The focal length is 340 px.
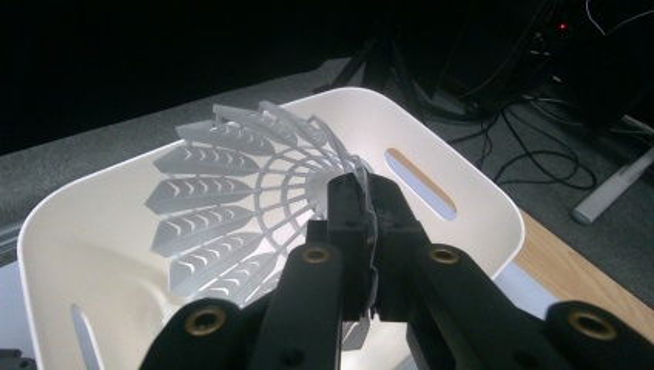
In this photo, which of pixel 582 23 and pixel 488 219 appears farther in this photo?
pixel 582 23

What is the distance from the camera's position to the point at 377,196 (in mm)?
97

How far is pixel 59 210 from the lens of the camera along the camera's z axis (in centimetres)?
18.9

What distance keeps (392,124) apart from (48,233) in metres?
0.245

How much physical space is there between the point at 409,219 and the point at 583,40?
178.0cm

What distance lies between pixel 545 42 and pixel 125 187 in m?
1.788

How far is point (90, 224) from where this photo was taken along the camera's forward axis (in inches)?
8.37

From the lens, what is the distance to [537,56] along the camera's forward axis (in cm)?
146.4

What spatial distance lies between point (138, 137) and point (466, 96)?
1.324 meters

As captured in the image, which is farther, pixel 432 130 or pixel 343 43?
pixel 432 130

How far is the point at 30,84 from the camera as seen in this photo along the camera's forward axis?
76.7 cm

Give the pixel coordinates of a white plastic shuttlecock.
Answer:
(238,201)

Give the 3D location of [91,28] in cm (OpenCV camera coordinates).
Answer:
(-54.8, -36.4, 77.8)

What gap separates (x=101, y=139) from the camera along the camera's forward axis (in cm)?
122.4

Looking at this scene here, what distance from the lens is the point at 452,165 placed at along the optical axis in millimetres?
250

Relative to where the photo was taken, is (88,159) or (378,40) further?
(378,40)

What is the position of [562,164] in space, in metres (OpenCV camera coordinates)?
(1.004, -0.085, 1.418)

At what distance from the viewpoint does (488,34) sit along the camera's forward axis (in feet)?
3.986
